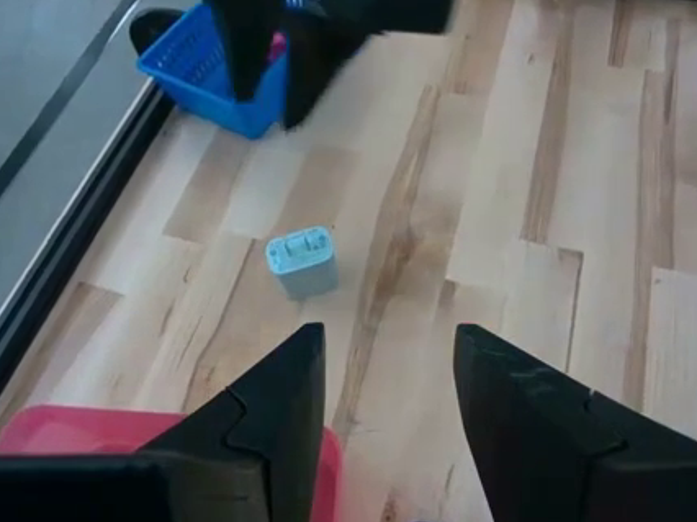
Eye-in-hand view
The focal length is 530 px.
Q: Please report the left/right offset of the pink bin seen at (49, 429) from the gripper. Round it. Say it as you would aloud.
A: Seven inches left
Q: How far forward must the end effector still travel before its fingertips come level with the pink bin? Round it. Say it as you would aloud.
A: Six inches
